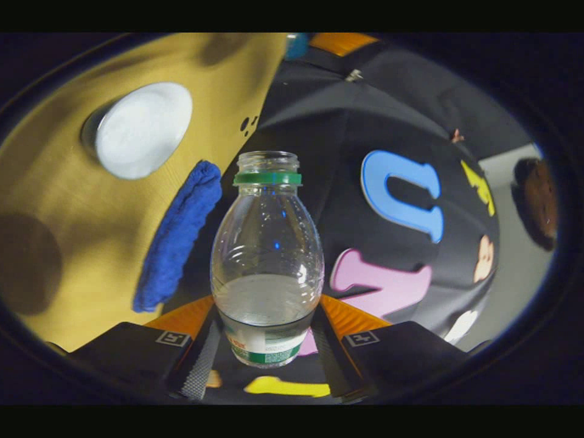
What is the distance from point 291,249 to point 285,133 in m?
0.449

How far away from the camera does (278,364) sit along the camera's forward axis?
4.32 inches

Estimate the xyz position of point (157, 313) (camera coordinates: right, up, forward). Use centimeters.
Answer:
(-31.8, -26.4, 32.9)

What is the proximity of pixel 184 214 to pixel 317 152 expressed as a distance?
0.354 m

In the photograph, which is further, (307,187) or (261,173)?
(307,187)

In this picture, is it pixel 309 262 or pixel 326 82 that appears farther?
pixel 326 82

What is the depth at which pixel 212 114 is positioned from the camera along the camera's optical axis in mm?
240

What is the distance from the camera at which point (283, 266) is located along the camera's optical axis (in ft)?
0.301

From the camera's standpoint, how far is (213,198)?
0.361 metres

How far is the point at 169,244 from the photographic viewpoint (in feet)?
0.922

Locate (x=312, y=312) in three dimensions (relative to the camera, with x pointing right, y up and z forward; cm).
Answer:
(1.4, -6.6, 10.6)

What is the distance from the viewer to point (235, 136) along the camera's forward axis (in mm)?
392

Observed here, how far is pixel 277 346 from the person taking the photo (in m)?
0.099

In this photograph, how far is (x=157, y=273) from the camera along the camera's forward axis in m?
0.260

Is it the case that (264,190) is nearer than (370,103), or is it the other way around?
(264,190)

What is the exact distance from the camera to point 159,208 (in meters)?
0.225

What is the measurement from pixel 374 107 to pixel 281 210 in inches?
20.73

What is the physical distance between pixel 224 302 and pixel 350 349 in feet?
0.240

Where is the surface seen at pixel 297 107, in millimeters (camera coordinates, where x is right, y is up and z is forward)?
(24, 329, 427)

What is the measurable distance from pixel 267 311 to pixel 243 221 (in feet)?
0.184

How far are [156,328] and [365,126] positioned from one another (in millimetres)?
575
